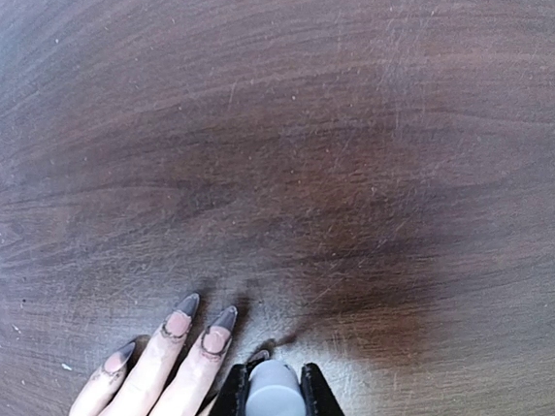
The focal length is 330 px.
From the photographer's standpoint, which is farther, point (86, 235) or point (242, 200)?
point (86, 235)

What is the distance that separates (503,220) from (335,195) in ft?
0.235

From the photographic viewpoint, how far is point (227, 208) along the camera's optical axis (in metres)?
0.140

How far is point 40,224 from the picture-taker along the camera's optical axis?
17.1 centimetres

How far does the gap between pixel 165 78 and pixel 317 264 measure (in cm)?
11.5

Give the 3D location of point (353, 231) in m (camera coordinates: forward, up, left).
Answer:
(0.127, -0.009, -0.030)

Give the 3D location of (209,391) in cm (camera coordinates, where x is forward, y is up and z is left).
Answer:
(13.6, -8.6, 3.2)

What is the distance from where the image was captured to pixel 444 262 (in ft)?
0.388

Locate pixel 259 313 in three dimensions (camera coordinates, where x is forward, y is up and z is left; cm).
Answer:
(13.6, -4.5, 0.8)

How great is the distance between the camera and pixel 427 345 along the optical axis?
0.390 feet

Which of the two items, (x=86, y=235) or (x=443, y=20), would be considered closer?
(x=443, y=20)

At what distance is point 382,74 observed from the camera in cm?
12.5

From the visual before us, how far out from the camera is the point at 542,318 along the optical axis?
10.6 centimetres

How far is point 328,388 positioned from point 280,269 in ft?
0.223

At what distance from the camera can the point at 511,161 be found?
11.1 cm

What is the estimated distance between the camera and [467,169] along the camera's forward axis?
4.59 inches

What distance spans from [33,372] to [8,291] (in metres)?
0.065

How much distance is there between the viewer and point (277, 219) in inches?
5.32

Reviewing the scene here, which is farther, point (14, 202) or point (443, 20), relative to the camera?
point (14, 202)

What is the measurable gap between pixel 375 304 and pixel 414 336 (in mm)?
23

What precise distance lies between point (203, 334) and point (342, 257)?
0.208 feet
